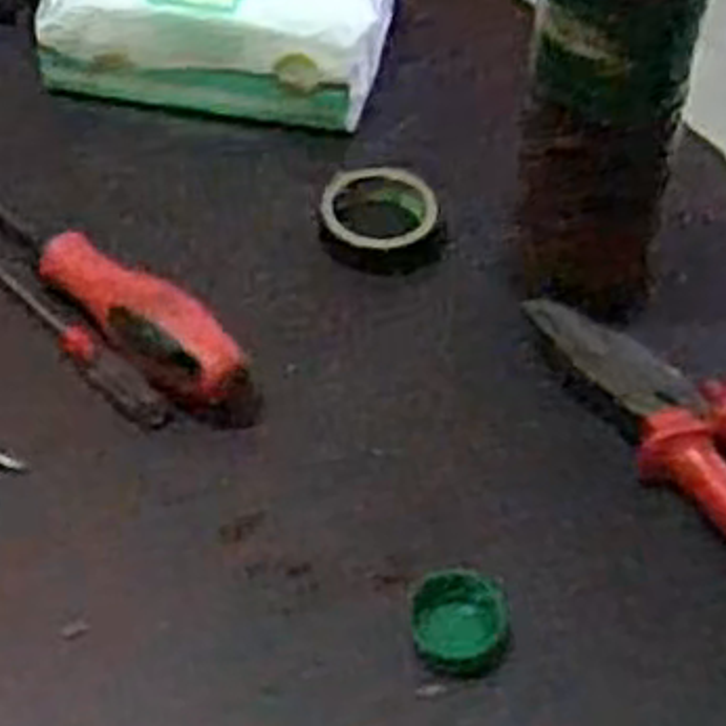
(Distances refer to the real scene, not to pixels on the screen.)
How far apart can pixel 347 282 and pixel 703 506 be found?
167mm

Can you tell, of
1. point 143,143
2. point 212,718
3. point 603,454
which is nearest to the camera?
point 212,718

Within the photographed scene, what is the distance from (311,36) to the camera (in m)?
0.631

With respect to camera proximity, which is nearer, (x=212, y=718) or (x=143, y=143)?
(x=212, y=718)

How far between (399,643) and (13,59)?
344 millimetres

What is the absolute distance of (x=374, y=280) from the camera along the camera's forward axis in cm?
59.5

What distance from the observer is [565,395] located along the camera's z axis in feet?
1.800

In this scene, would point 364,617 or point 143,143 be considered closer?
point 364,617

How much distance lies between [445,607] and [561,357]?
0.387 feet

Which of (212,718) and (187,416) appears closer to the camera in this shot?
(212,718)

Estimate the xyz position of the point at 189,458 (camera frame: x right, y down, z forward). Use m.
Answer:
(-0.062, 0.034, 0.531)

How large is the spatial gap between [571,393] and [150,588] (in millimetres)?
168

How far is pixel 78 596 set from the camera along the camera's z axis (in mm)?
503

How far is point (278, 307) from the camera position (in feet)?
1.911

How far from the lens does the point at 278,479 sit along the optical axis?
0.522 m

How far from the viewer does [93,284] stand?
1.828 ft

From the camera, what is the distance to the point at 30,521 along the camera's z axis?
0.518m

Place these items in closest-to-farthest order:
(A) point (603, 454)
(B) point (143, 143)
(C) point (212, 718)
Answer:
(C) point (212, 718), (A) point (603, 454), (B) point (143, 143)

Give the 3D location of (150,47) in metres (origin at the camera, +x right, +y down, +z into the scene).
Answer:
(-0.092, -0.136, 0.641)

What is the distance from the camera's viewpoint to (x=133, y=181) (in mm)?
621

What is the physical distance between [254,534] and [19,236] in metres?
0.172

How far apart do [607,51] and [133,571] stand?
238mm

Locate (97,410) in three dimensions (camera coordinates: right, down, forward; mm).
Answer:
(-97, 17, 547)
